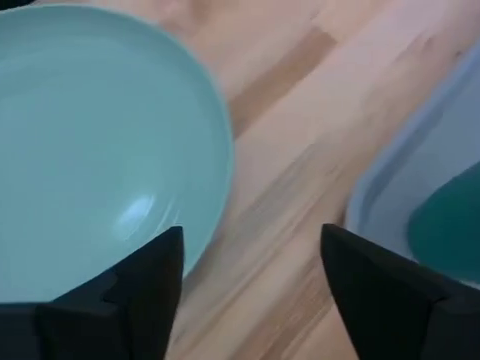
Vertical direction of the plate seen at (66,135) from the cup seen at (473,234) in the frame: up
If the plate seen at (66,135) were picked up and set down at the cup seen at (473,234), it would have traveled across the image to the right.
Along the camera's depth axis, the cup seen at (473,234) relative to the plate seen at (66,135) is closer.
